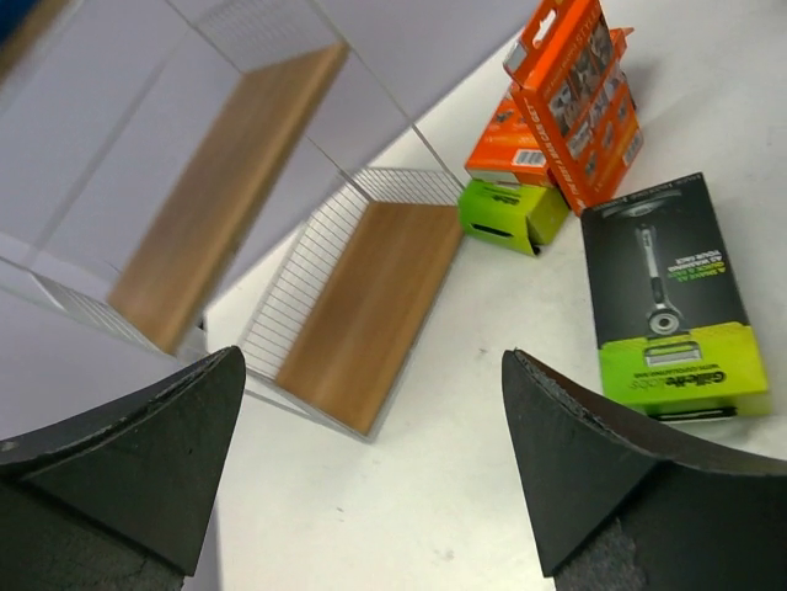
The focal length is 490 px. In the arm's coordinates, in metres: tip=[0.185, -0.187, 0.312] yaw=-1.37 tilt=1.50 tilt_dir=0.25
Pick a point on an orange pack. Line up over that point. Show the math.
Orange pack: at (572, 95)
Going straight down, the gripper lands at: (613, 515)
Gap right in the image ≈ 0.068 m (measured parallel to the ground, though from here the point appears left of the landing spot)
Gap up in the image ≈ 0.283 m
Image right, in the arm's axes = (cos(yaw), sin(yaw)) = (cos(-1.37), sin(-1.37)) = (0.199, -0.980)
Image up, in the arm's axes = (-sin(yaw), cos(yaw)) = (0.980, 0.199)
Move = gap right · image right + gap up · image up = 0.068 · (0.199, -0.980) + 0.283 · (0.980, 0.199) = (0.291, -0.010) m
New position = tip + move = (0.185, -0.187) + (0.291, -0.010) = (0.476, -0.197) m
Distance to move = √(0.291² + (-0.010)²) = 0.291 m
Lined up already (within 0.02 m)? 0.291 ≥ 0.02, so no
